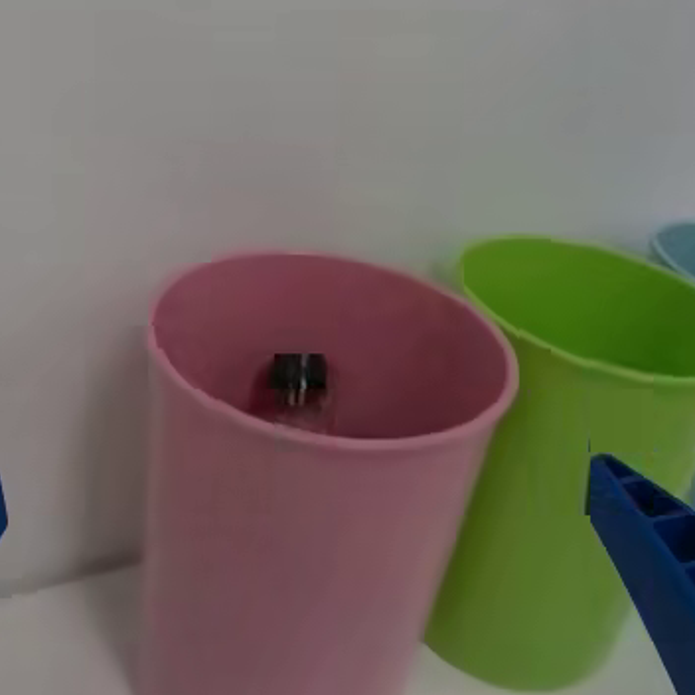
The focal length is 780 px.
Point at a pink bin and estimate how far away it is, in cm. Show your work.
Pixel: (285, 611)
Edges: (150, 470), (440, 576)
Size in the image = √((440 - 150)² + (576 - 470)²) = 309 px
True size ≈ 13.9 cm
Depth = focal length × true size / size in the image = 780 × 13.9 / 309 = 35.1 cm
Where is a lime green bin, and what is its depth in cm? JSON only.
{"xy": [528, 581], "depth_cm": 41.5}
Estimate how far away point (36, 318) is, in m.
0.395
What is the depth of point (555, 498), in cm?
39.0
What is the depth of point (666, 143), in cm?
53.1
